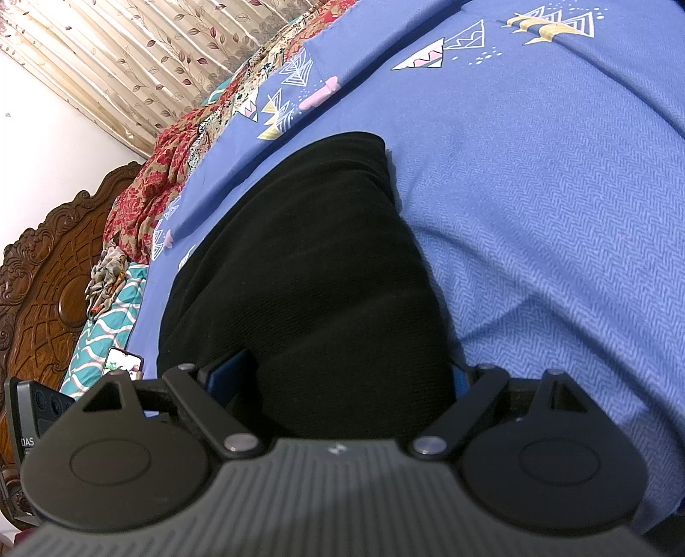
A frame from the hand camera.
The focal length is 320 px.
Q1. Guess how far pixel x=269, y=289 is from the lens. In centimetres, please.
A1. 14.2 centimetres

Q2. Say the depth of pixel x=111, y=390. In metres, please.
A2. 0.072 metres

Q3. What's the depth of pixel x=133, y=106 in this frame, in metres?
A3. 1.131 metres

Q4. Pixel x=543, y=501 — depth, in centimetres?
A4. 3.9 centimetres

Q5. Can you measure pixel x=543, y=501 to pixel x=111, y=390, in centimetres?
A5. 11.1 centimetres

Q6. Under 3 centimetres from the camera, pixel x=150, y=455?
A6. nope

